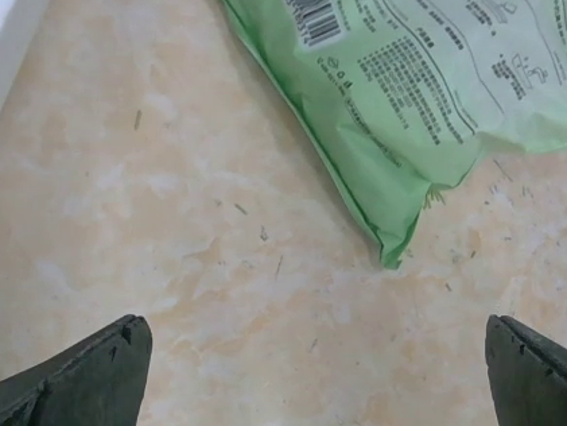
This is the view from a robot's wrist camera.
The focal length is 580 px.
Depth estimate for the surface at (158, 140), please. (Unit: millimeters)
396 millimeters
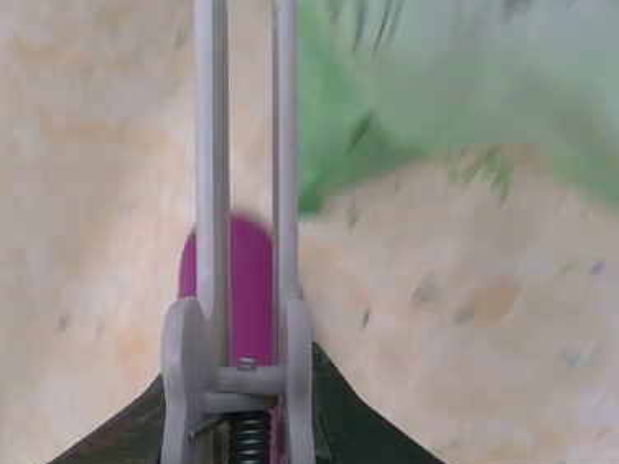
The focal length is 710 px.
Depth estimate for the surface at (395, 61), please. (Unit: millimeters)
199 millimeters
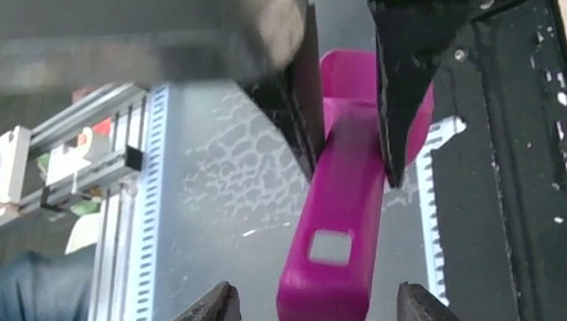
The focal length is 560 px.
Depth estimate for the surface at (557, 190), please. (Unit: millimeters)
384 millimeters
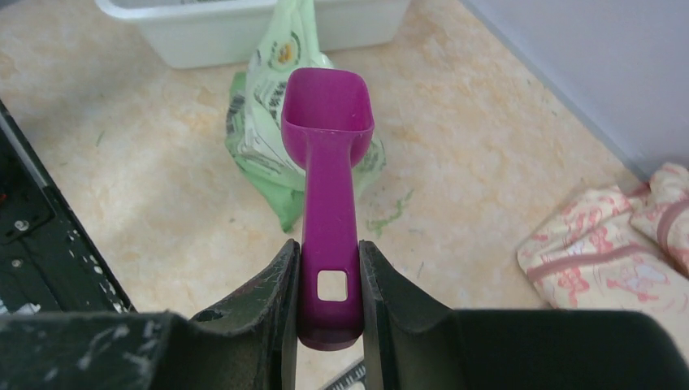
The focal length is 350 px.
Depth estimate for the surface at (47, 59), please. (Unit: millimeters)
540 millimeters
